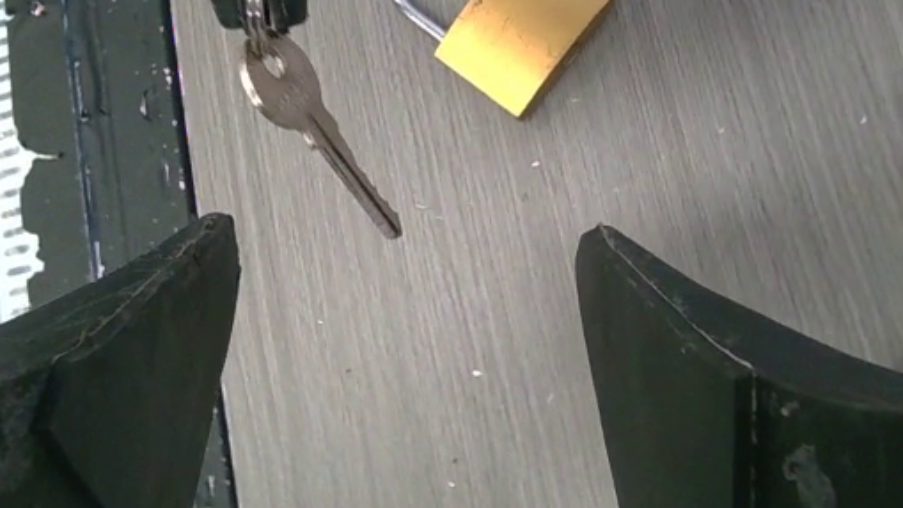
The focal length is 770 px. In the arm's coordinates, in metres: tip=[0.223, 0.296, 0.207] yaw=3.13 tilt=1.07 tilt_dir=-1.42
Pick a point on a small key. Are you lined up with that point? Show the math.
Small key: pixel (277, 77)
Where the gripper would land if it went straight down: (541, 260)
Offset right in the image ~ -0.012 m
Offset up in the image ~ 0.025 m
Image right, in the arm's axes = (cos(yaw), sin(yaw)) = (cos(3.13), sin(3.13)) = (-1.000, 0.012)
Image up, in the arm's axes = (-sin(yaw), cos(yaw)) = (-0.012, -1.000)
Move = offset right * image right + offset up * image up = -0.012 * (-1.000, 0.012) + 0.025 * (-0.012, -1.000) = (0.012, -0.025) m
Goal = tip + move = (0.223, 0.296) + (0.012, -0.025) = (0.235, 0.271) m
Length of the move = sqrt(0.012**2 + (-0.025)**2) = 0.028 m
Lined up (within 0.02 m)? 0.028 >= 0.02, so no
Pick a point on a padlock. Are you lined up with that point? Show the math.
Padlock: pixel (534, 11)
Where the gripper would land if it went straight down: (541, 260)
Offset right in the image ~ 0.003 m
Offset up in the image ~ 0.105 m
Image right, in the arm's axes = (cos(yaw), sin(yaw)) = (cos(3.13), sin(3.13)) = (-1.000, 0.012)
Image up, in the arm's axes = (-sin(yaw), cos(yaw)) = (-0.012, -1.000)
Move = offset right * image right + offset up * image up = 0.003 * (-1.000, 0.012) + 0.105 * (-0.012, -1.000) = (-0.004, -0.105) m
Goal = tip + move = (0.223, 0.296) + (-0.004, -0.105) = (0.219, 0.191) m
Length of the move = sqrt((-0.004)**2 + (-0.105)**2) = 0.105 m
Lined up (within 0.02 m)? 0.105 >= 0.02, so no
